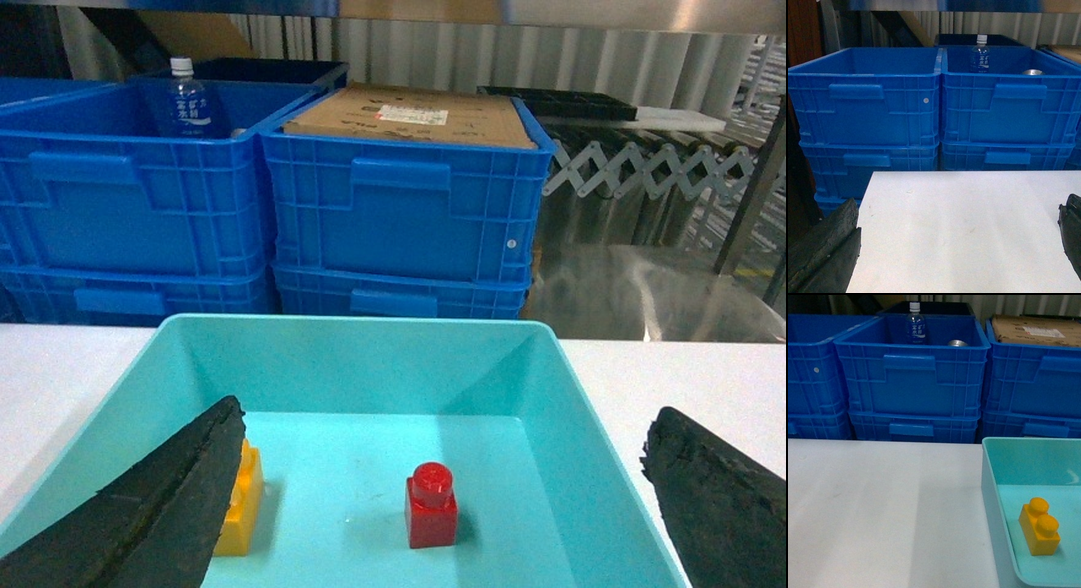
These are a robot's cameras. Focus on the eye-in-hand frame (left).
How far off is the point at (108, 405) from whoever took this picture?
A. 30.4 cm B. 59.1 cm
A

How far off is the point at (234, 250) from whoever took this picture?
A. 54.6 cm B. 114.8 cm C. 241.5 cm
A

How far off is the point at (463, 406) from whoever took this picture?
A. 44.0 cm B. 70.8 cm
A

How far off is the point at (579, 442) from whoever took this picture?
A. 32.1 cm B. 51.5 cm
A

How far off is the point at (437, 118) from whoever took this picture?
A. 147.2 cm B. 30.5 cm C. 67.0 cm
C

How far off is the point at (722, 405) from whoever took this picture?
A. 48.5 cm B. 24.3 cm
A

